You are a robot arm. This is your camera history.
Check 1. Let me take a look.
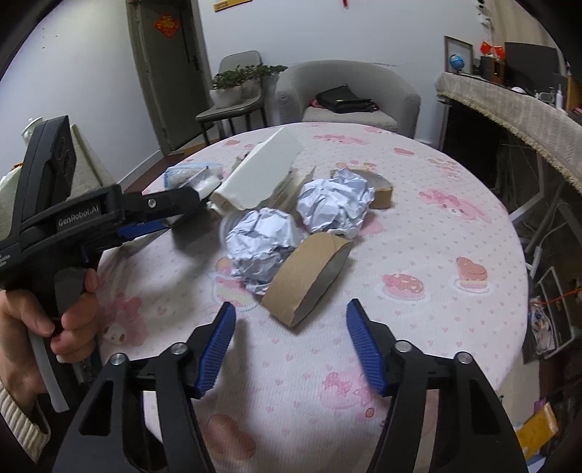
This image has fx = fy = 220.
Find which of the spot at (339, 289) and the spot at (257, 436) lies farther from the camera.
the spot at (339, 289)
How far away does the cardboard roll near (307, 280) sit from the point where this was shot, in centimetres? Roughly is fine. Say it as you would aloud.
eleven centimetres
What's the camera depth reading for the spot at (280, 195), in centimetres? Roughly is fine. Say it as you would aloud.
seventeen centimetres
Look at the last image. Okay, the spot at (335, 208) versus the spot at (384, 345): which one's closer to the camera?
the spot at (384, 345)
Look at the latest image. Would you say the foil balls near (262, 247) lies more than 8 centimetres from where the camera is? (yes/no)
yes
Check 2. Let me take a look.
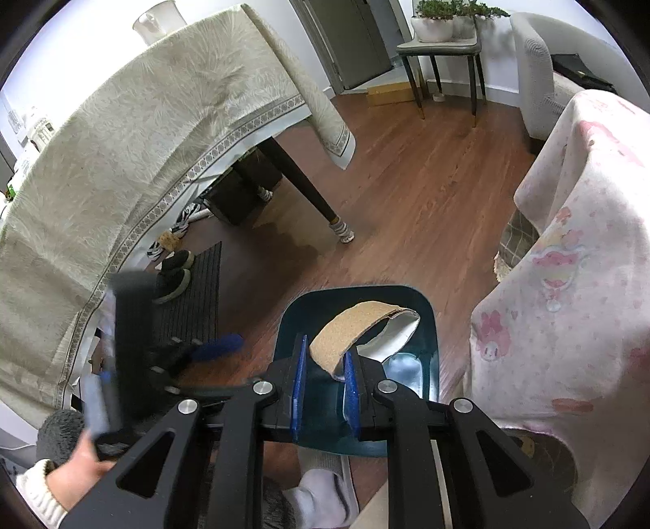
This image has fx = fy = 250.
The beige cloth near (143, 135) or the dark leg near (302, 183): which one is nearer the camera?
the beige cloth
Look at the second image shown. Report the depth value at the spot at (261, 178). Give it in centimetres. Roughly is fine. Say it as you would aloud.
one hundred seven centimetres
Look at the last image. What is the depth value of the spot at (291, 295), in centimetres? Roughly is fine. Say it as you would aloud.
seventy-six centimetres
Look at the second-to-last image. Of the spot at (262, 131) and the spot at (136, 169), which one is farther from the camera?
the spot at (136, 169)
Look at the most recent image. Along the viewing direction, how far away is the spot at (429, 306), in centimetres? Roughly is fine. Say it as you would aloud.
twenty-nine centimetres
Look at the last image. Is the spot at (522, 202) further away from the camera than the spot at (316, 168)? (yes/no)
no
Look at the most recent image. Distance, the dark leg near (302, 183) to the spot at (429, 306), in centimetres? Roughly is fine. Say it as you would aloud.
forty-six centimetres
